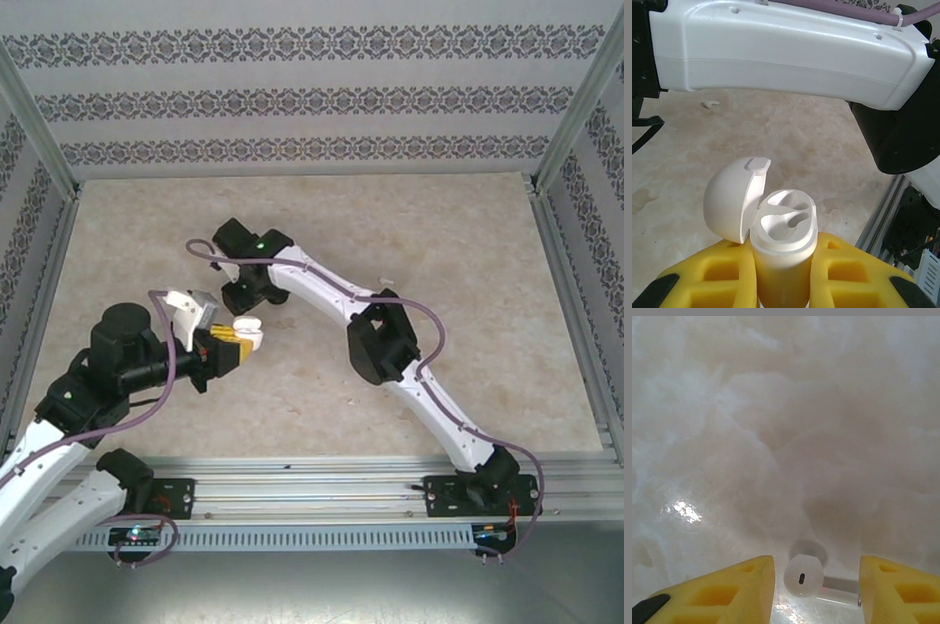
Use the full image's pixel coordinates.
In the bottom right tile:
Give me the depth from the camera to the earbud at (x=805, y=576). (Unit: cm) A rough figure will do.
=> approx. 10 cm
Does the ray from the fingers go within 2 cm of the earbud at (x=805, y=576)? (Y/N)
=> Y
